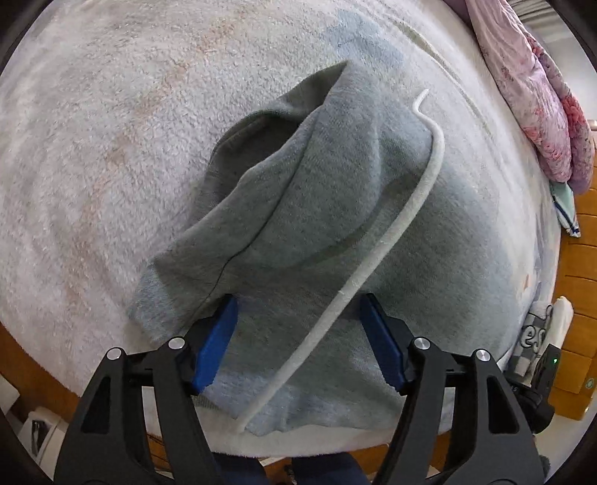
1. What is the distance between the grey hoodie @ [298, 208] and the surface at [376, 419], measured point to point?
around 164 mm
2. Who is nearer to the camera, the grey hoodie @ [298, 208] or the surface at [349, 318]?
the grey hoodie @ [298, 208]
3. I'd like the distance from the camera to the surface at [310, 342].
around 97 mm
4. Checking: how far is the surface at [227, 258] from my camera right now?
around 98 mm
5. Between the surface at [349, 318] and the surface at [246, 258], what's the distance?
around 62 mm
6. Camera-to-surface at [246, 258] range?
around 99 mm
